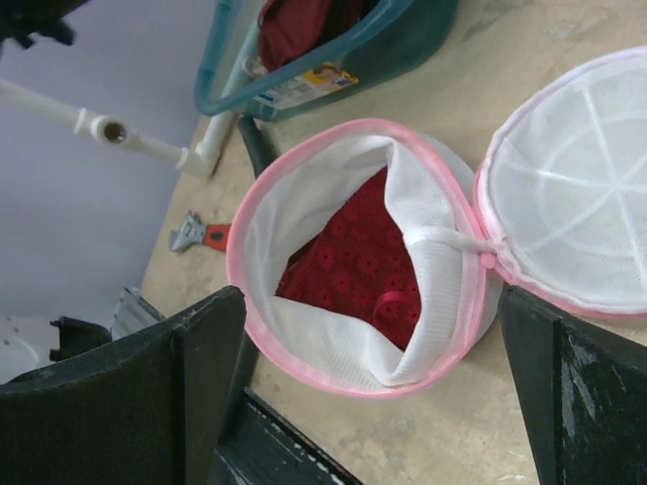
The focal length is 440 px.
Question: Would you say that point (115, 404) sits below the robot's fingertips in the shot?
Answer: yes

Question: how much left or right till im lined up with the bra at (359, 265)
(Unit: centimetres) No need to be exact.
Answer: left 1 cm

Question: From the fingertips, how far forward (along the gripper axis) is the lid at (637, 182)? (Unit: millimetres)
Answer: approx. 104 mm

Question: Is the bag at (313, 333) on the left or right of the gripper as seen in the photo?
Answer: left

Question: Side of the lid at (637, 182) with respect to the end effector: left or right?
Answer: right

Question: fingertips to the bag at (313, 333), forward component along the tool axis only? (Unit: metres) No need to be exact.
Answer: approx. 0.05 m

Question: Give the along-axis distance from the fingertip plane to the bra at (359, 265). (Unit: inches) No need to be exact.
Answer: approx. 4 in

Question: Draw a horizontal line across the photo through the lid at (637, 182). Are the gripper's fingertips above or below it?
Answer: below

